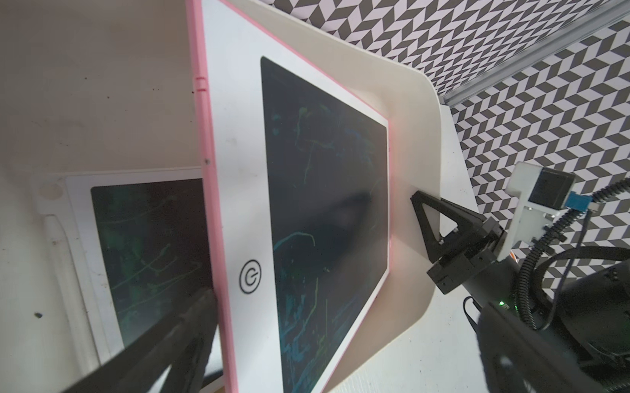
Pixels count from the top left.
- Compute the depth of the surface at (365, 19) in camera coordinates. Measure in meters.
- It's about 0.336 m away.
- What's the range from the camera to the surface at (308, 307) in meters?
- It's 0.154 m away.
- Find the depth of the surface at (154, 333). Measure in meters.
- That's 0.073 m.
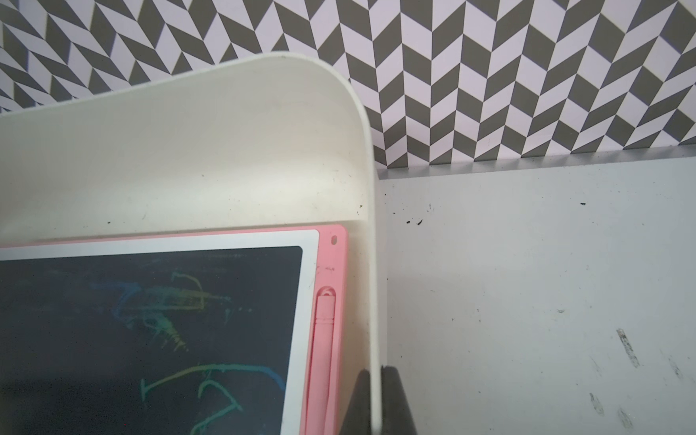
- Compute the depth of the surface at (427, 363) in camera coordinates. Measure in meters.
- It's about 0.183 m away.
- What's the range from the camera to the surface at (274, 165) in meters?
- It's 0.146 m away.
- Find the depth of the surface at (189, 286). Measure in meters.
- That's 0.130 m.
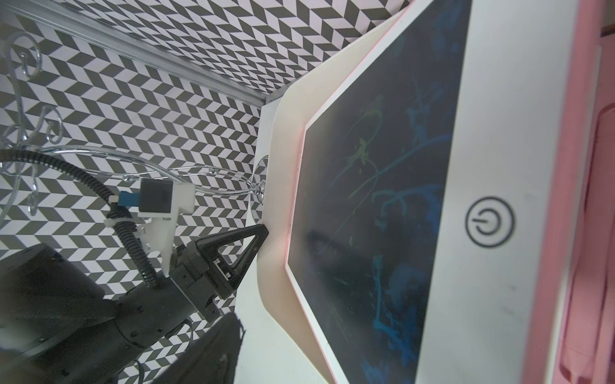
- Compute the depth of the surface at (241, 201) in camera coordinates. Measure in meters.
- It's about 0.687 m away.
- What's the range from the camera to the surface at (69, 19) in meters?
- It's 0.397 m away.
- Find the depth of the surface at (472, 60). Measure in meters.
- That's 0.069 m.
